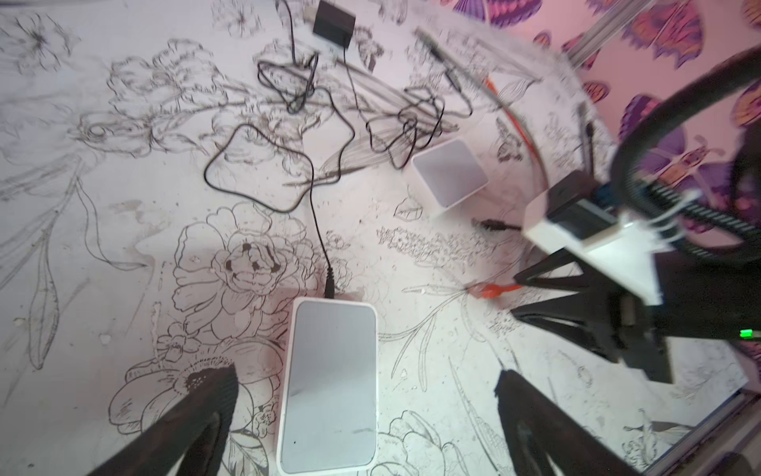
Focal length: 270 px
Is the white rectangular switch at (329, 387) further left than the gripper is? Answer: Yes
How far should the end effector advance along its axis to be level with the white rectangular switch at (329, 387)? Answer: 2.4 inches
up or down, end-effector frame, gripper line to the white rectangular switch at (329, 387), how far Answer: 3.5 inches down
